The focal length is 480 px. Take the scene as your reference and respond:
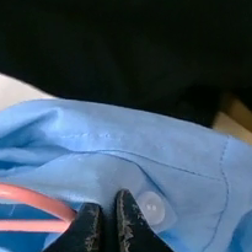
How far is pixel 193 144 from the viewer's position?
182 millimetres

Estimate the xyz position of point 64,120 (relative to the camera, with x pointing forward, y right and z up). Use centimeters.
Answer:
(17.0, -2.2, 0.2)

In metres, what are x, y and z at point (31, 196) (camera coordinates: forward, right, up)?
(0.144, -0.028, -0.021)

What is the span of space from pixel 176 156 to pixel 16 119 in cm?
5.9

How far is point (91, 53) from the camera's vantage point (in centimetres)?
27.8

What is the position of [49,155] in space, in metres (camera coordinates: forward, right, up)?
(0.171, -0.027, -0.010)

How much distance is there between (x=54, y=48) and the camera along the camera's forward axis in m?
0.27

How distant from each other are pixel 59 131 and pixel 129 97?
141 mm

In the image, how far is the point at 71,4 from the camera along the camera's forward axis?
25.6 centimetres

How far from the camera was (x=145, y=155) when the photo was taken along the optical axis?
0.554 ft

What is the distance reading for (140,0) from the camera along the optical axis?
0.882 feet

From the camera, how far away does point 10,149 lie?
0.18m

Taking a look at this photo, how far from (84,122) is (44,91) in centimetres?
11.8

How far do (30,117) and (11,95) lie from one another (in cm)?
47.9

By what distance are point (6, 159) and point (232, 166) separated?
88mm

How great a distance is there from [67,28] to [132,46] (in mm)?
45

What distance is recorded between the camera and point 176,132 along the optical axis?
18.1 cm

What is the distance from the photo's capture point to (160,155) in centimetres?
17.2
